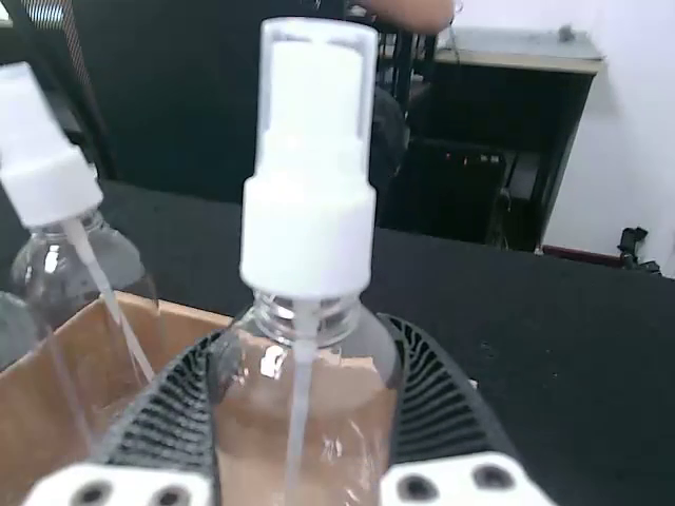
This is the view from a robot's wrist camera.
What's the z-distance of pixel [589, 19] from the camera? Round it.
61in
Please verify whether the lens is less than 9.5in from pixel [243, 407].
Yes
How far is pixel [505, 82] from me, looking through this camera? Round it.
62in
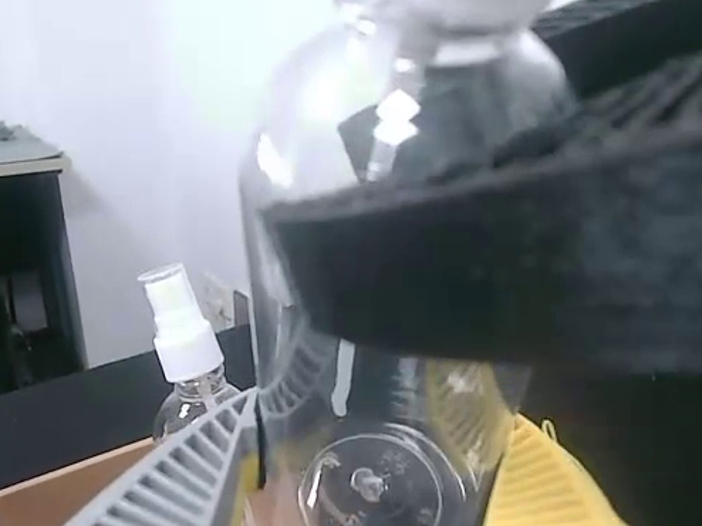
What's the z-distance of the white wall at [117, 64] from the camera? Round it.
72in
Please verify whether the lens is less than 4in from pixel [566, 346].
Yes
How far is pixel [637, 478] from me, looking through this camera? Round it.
16in
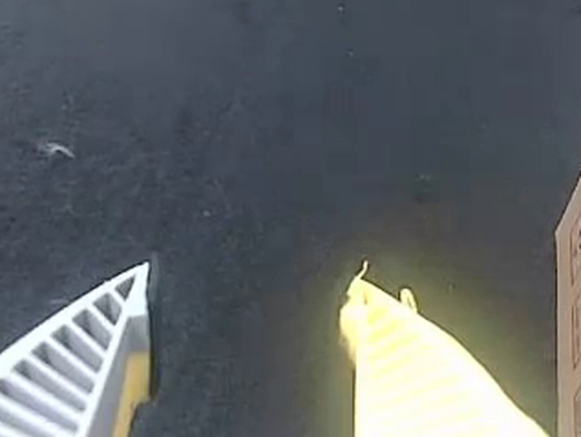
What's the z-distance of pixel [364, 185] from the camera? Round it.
12in
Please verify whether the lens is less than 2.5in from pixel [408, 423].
No
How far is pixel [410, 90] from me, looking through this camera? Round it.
14in
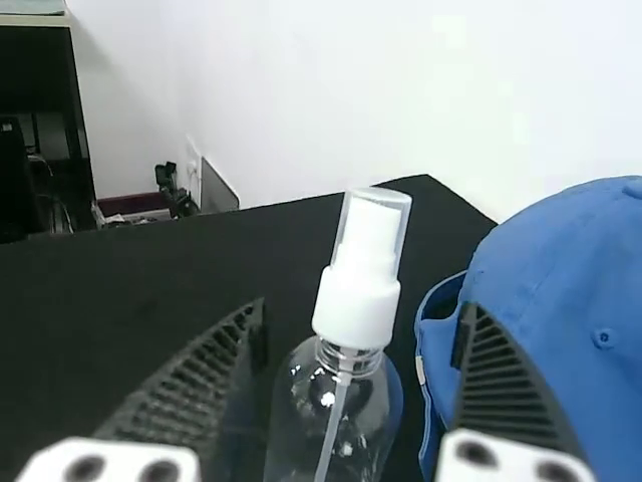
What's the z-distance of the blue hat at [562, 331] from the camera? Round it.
7in
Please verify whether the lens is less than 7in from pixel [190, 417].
Yes
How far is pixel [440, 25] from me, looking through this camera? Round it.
18in
